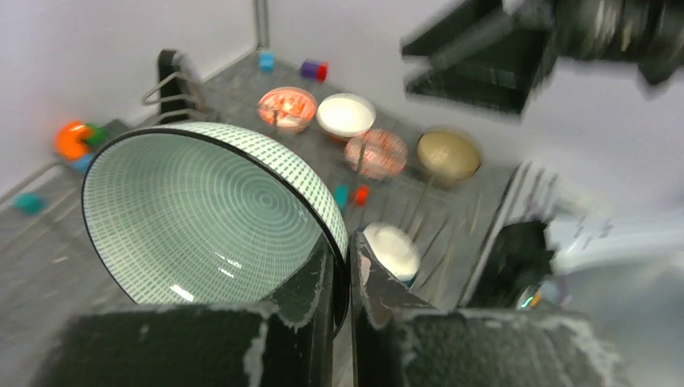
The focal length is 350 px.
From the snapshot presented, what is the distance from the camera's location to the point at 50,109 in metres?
0.58

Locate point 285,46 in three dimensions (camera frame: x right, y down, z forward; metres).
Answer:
(-0.161, -0.388, 0.909)

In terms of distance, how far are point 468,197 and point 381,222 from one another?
0.657ft

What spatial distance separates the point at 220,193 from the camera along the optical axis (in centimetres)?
16.9

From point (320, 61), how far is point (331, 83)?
0.207ft

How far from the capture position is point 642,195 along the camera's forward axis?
676 millimetres

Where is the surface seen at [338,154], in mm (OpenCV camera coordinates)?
(-19, -85, 733)

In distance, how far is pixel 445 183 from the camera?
0.69 m

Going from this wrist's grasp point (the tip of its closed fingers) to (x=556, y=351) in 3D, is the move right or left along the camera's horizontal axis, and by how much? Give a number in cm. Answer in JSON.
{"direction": "right", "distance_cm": 2.1}

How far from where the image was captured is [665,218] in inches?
16.69

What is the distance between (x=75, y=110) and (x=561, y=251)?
0.82 meters

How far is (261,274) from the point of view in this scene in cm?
18.0

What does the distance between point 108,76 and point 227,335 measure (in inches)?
30.34

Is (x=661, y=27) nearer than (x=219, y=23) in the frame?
Yes

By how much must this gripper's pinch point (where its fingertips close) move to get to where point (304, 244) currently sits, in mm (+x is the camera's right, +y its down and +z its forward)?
(-19, 5, 17)

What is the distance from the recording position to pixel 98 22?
0.57 metres

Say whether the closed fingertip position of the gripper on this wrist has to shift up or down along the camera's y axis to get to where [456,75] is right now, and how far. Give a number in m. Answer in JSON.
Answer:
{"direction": "up", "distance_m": 0.099}

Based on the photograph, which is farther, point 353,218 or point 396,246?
point 353,218

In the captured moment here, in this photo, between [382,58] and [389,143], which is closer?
[389,143]

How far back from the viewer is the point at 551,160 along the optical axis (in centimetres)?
72.9

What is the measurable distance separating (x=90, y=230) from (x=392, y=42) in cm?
71.8

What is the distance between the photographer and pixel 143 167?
0.14 m

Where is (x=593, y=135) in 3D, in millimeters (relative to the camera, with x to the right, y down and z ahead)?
(463, -112, 650)

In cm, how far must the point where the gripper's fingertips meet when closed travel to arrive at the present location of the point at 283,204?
3.6

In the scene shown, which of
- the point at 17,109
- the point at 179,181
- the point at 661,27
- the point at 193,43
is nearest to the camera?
the point at 179,181

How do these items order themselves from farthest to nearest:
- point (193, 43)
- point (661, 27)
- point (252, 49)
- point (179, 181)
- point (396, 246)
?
point (252, 49), point (193, 43), point (396, 246), point (661, 27), point (179, 181)

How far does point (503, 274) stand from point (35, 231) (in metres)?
0.73
